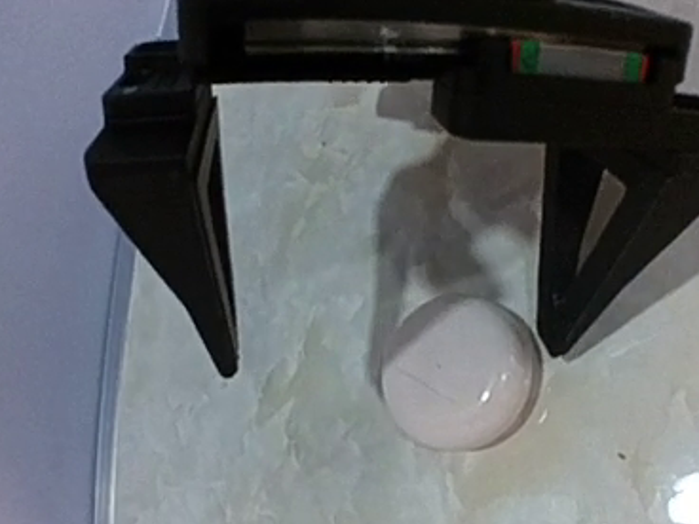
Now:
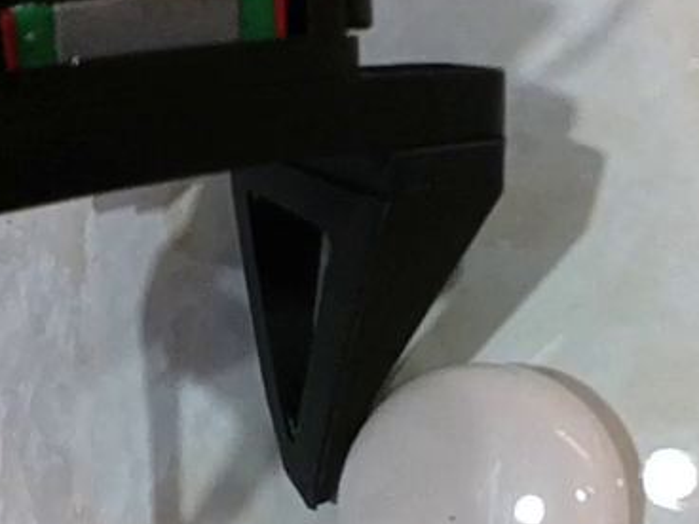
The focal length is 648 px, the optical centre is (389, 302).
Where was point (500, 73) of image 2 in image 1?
moved
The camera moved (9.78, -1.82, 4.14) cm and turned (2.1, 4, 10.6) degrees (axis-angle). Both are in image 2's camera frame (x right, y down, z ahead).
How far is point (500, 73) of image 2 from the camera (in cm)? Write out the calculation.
In image 1: it moved, so can't triangulate
Estimated depth ≈ 8.2 cm
